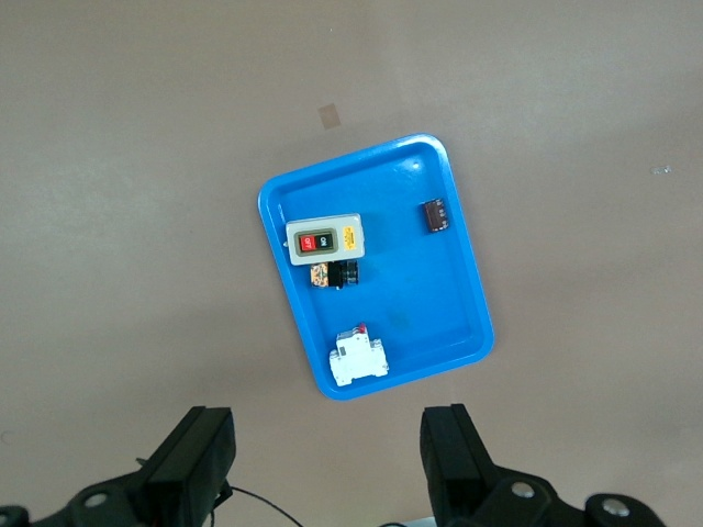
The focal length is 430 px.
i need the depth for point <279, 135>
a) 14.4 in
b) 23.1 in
b
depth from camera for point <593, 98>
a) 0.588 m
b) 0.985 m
a
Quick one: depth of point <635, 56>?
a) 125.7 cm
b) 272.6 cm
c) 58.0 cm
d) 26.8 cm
c
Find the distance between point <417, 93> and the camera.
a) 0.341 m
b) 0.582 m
b
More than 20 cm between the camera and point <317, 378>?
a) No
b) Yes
b
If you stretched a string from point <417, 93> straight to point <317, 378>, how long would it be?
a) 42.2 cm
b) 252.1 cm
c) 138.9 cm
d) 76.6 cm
a
